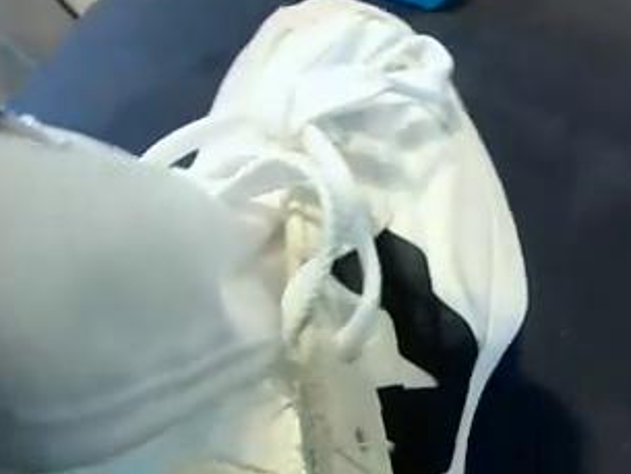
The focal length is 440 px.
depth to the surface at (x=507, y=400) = 7.5 in
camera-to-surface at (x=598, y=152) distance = 8.8 in
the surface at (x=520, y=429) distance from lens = 7.2 in
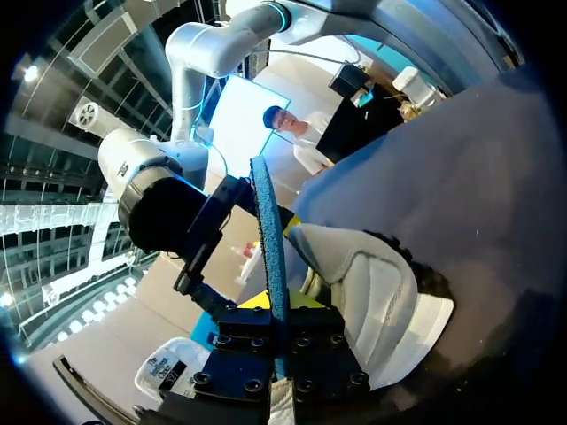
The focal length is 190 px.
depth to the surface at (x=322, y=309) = 3.3 in
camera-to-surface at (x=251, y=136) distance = 68.1 in
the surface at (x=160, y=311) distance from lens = 70.7 in
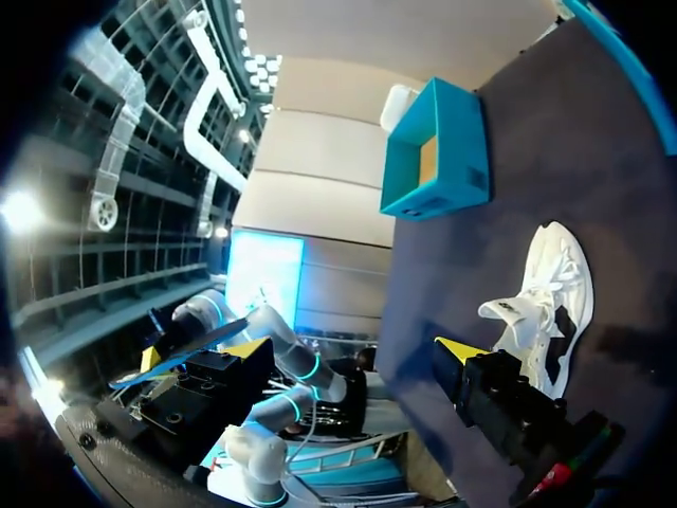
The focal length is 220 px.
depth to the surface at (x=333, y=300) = 83.8 in
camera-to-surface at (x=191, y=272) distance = 212.5 in
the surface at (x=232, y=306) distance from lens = 66.0 in
